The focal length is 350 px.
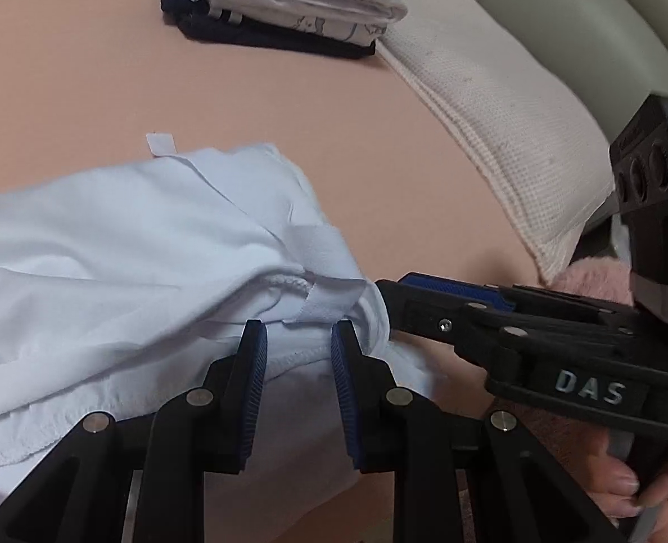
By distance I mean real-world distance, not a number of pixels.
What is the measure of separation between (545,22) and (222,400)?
81.0 cm

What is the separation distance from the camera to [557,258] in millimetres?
315

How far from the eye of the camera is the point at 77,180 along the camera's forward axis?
4.65 inches

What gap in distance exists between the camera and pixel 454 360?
0.199 metres

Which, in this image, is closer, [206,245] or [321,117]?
[206,245]

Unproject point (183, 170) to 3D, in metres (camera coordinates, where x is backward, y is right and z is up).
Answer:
(-0.140, -0.067, 0.045)

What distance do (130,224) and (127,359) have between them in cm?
5.5

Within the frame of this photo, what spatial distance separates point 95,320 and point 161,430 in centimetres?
5.3

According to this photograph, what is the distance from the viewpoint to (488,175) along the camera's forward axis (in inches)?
12.32

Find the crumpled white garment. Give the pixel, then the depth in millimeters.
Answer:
(90, 274), 105 millimeters

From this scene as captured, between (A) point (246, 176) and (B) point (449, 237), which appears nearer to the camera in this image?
(A) point (246, 176)

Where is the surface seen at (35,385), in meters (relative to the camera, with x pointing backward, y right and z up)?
(-0.076, -0.093, -0.040)

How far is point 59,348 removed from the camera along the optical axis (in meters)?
0.085

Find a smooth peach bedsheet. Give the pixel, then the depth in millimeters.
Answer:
[22,66], 135 millimeters

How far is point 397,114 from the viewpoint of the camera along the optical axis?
0.297 metres

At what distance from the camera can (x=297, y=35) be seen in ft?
0.882

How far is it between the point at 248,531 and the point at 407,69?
432 millimetres

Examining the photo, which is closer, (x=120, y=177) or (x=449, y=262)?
(x=120, y=177)

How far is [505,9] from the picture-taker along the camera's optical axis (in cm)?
51.1
